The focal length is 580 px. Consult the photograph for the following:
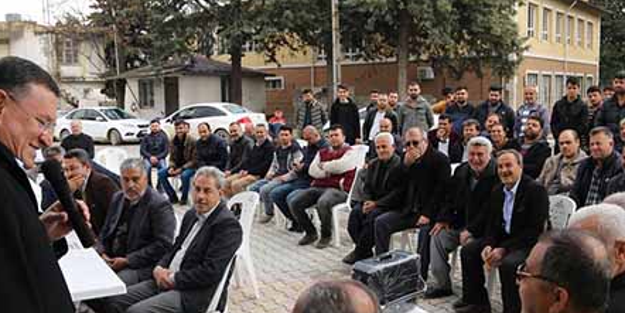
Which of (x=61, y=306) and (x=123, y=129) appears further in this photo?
(x=123, y=129)

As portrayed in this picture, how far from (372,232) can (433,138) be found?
2.93 m

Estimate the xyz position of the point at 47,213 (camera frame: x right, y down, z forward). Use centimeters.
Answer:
(-84, 18, 184)

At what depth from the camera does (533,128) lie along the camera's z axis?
6.15m

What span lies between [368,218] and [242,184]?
291 centimetres

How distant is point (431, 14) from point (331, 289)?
1806 cm

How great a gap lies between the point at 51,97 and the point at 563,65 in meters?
29.7

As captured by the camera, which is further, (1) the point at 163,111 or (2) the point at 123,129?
(1) the point at 163,111

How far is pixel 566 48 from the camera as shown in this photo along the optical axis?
28.3m

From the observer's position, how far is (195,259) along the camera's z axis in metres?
3.46

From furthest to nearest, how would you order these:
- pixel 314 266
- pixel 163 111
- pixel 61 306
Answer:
pixel 163 111 > pixel 314 266 > pixel 61 306

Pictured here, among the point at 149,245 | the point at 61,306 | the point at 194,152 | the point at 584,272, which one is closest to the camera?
the point at 61,306

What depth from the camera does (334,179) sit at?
267 inches

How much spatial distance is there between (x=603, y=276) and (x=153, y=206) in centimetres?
301

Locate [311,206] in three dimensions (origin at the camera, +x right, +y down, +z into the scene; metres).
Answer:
(-0.01, 0.57, 6.74)

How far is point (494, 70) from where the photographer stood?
67.6ft

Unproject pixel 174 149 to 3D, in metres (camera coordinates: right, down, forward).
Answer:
(-2.23, -0.12, 9.38)

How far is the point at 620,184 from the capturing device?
4343 millimetres

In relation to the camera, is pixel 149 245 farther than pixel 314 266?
No

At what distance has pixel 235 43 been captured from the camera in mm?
20458

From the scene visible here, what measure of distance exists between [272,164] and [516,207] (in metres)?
4.57

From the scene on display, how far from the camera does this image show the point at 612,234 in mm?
2330

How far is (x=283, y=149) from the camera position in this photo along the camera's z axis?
8.00 m
